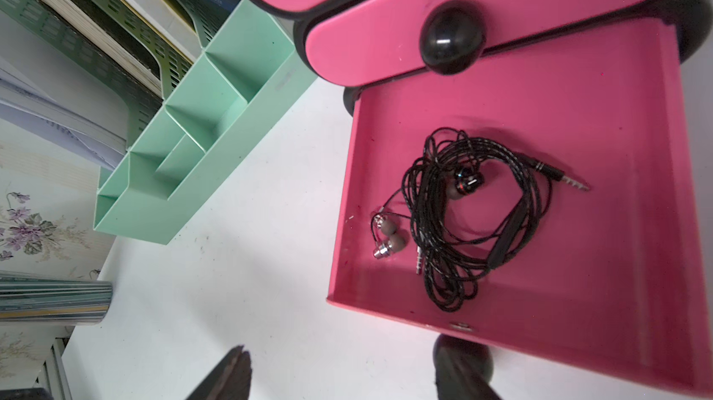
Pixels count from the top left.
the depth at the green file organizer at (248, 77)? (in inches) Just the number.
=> 14
